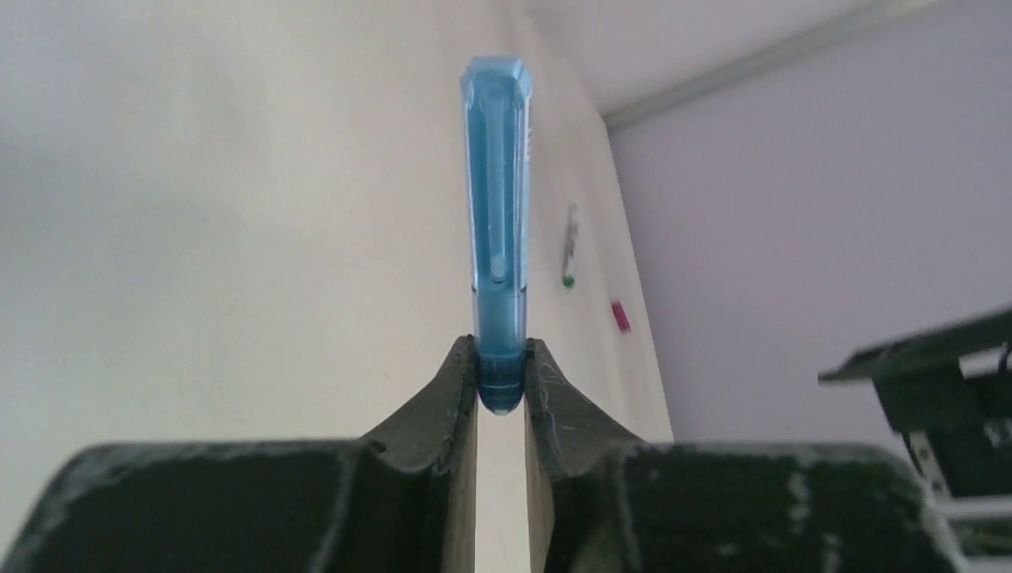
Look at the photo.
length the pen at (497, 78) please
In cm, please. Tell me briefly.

Based on the photo, the length of the pen at (497, 78) is estimated at 8.2 cm.

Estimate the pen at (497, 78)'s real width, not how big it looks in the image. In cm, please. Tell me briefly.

The estimated width of the pen at (497, 78) is 1.3 cm.

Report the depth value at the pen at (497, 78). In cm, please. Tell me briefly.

Relative to the camera, the pen at (497, 78) sits at a depth of 9.8 cm.

